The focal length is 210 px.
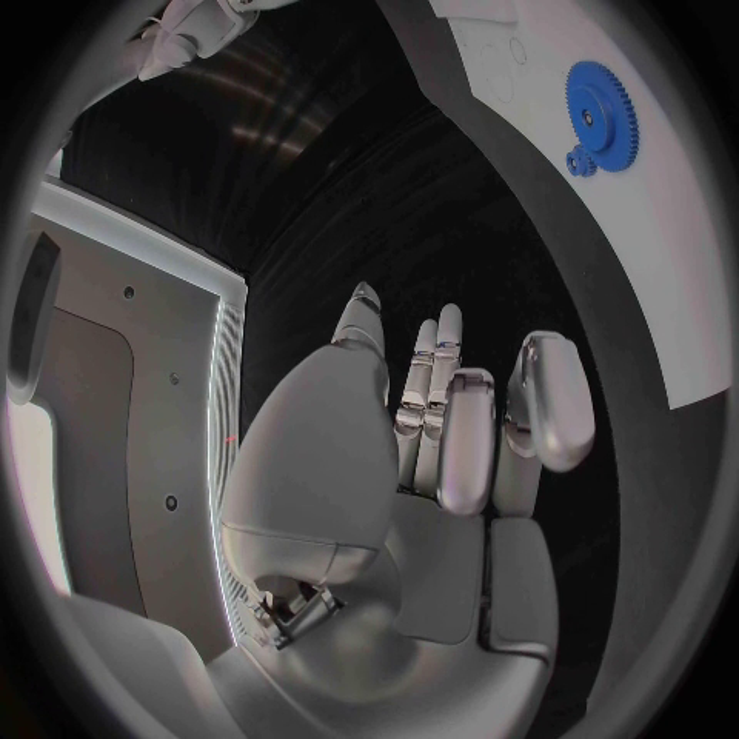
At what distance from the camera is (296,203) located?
106.9cm

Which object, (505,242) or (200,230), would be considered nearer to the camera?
(505,242)

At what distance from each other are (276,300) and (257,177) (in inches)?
23.53

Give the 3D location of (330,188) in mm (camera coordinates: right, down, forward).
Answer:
(-218, -746, 912)

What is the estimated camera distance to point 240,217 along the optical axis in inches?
41.66

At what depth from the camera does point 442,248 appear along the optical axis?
1.716ft

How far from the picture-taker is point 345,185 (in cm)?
83.4

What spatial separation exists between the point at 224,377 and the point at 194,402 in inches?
9.34

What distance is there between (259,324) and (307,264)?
48.0 centimetres

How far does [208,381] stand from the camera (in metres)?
1.139

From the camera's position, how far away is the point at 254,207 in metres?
1.026

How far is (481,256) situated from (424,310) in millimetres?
187

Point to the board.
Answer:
(664, 277)

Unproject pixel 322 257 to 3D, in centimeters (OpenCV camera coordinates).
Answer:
(-21.7, -39.0, 84.4)

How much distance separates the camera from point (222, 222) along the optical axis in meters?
1.042

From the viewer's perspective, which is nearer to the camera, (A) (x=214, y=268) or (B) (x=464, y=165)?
(B) (x=464, y=165)

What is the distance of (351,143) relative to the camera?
2.689 feet

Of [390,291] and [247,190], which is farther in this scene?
[247,190]
